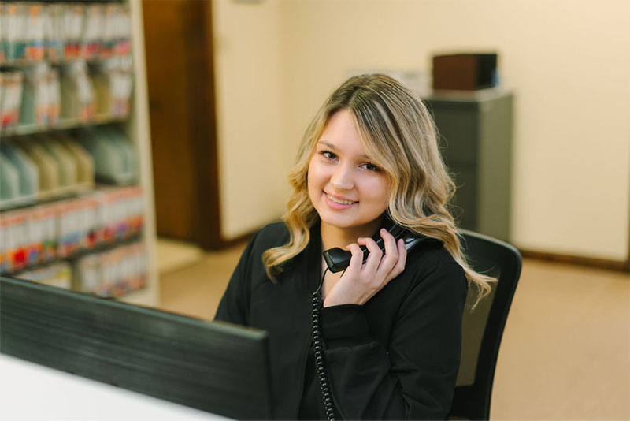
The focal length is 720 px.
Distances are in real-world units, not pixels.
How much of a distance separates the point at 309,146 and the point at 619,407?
188 centimetres

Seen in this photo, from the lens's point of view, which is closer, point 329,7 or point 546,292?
point 546,292

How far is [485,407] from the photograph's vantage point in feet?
5.00

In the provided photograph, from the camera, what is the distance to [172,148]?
15.5 feet

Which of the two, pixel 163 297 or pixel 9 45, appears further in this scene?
pixel 163 297

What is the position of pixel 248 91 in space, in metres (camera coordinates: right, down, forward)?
(-0.44, -0.78, 4.73)

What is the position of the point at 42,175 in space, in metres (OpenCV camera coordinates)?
(-1.23, -0.16, 3.25)

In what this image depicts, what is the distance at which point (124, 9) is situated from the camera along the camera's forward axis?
3.35 m

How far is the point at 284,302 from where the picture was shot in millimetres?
1483

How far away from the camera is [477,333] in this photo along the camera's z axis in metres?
1.52

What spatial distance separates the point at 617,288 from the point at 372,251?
298 cm

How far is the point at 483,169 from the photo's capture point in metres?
3.91

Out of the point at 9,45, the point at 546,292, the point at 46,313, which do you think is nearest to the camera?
the point at 46,313

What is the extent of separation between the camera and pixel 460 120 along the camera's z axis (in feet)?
12.7

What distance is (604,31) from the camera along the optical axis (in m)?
3.83

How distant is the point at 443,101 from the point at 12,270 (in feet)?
7.56

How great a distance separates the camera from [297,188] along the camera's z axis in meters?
1.56

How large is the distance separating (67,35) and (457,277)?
95.7 inches

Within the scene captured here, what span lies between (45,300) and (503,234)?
3.70 metres

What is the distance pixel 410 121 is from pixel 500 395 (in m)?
1.79

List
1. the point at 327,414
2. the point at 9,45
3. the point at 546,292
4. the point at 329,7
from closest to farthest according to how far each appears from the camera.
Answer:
the point at 327,414 → the point at 9,45 → the point at 546,292 → the point at 329,7

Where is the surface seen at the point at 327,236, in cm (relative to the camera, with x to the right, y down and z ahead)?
(3, 5, 151)

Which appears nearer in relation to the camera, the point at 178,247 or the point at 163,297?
the point at 163,297
